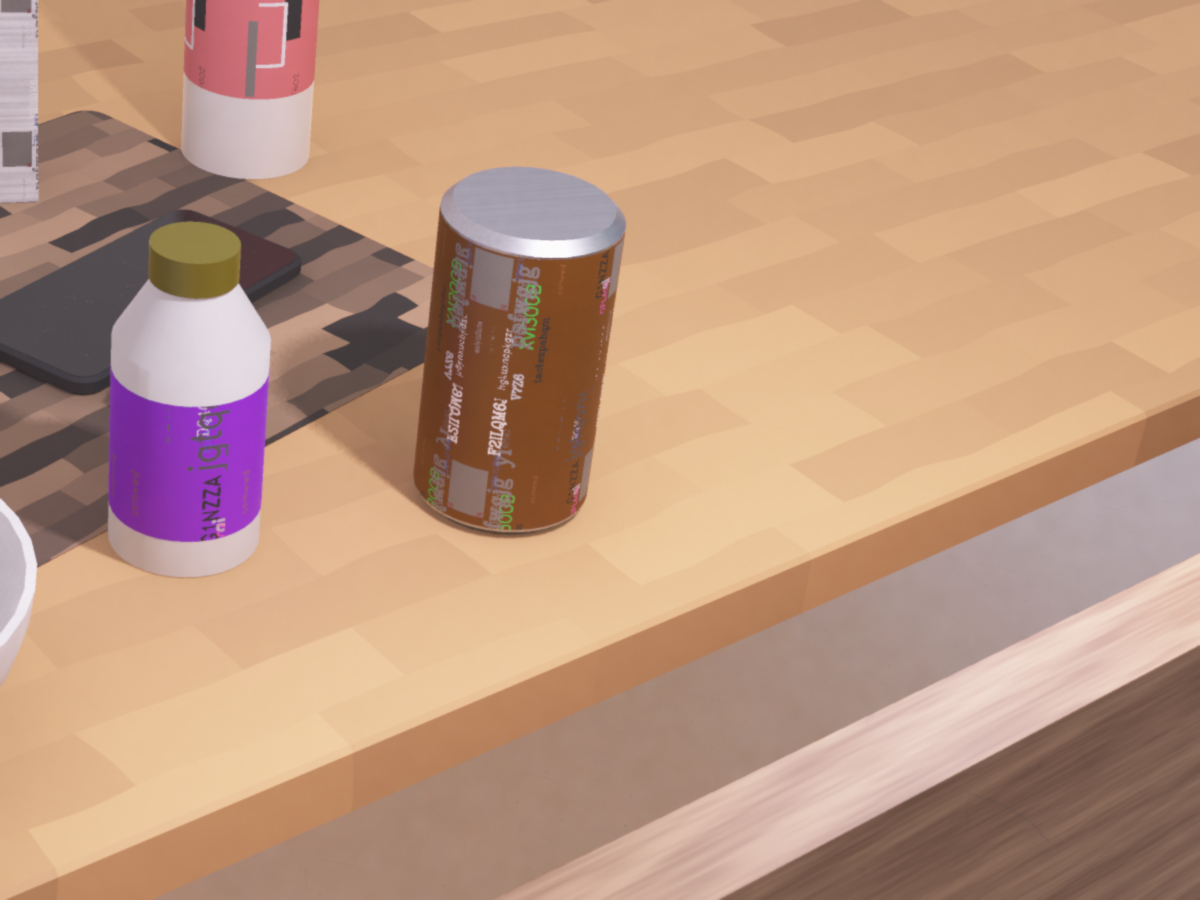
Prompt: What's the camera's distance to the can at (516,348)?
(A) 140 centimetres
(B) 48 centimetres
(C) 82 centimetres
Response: C

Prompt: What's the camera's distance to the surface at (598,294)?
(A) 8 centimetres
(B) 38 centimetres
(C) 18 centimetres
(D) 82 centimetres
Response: D

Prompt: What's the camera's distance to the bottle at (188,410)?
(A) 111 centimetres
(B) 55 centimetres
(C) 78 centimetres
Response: C

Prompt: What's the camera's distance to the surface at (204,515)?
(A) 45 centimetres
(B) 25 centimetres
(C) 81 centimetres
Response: C

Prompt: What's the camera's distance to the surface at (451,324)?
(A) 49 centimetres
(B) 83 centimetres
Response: B

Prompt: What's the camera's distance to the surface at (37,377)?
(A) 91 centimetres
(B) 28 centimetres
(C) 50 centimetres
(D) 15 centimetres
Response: A

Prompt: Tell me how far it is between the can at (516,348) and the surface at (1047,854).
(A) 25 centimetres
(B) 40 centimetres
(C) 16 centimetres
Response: B

